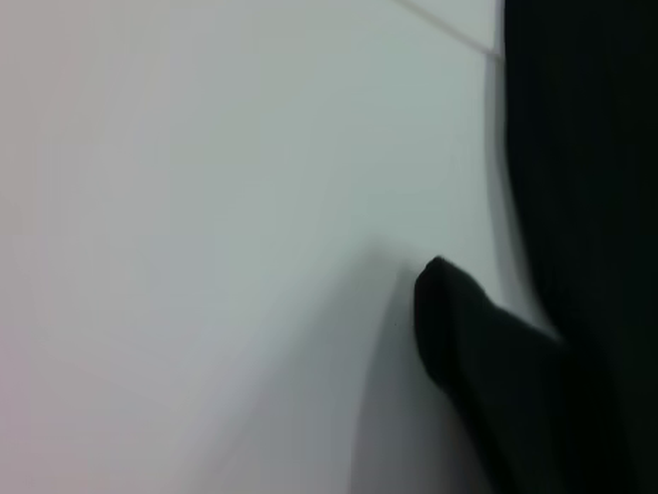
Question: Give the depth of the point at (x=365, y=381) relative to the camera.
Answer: 25.0 cm.

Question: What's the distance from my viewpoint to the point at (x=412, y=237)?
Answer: 28.4 cm.

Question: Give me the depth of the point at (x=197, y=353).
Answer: 22.4 cm.

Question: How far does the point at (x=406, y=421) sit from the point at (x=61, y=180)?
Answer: 11.7 cm.

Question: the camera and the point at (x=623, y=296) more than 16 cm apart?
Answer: Yes.

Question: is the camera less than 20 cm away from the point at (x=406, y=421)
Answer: No.

